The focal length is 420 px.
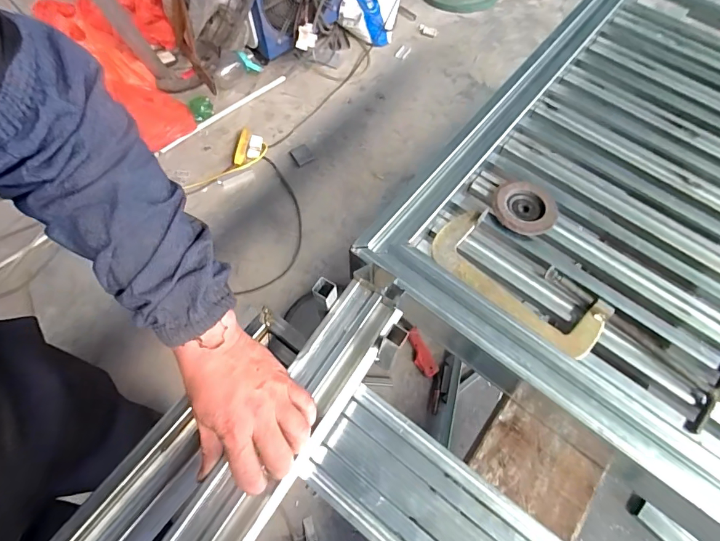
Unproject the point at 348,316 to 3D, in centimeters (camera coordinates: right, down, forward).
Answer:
(-1.4, 5.2, 47.2)

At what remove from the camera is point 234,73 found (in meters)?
1.702

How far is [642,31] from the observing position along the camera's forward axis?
2.622 feet

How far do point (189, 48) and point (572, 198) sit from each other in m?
1.675

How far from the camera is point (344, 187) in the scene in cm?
153.5

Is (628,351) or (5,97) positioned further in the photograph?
(628,351)

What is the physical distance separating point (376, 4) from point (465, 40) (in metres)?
0.409

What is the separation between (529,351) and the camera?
51.6 centimetres

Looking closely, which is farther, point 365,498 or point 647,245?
point 647,245

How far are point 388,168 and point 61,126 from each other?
1.327m

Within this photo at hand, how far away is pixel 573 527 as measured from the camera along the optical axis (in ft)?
1.673

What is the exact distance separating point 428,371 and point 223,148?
3.631 ft

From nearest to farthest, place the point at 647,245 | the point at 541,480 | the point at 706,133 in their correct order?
the point at 541,480, the point at 647,245, the point at 706,133

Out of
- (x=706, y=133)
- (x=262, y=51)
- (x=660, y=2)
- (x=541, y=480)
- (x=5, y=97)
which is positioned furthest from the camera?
(x=262, y=51)

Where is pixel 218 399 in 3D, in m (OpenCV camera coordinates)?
(-0.128, 0.117, 0.378)

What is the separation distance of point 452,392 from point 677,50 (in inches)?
36.76

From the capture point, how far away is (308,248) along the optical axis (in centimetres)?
143.0

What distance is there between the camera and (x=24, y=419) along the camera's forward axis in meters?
0.404

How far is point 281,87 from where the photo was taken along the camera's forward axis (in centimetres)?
171.8

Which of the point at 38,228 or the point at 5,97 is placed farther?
the point at 38,228

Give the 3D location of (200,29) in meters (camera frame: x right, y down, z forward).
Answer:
(-0.623, -0.937, 1.626)

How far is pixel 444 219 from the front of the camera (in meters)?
0.626

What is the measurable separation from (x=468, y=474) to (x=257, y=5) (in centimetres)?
167.8
